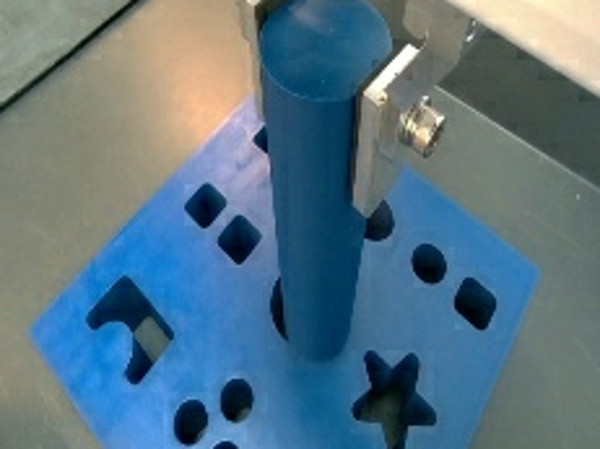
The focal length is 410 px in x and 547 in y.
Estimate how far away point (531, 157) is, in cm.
36.4
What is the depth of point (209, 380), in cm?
22.8
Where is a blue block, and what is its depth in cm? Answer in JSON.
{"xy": [442, 299], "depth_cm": 25.0}
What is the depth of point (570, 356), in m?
0.29
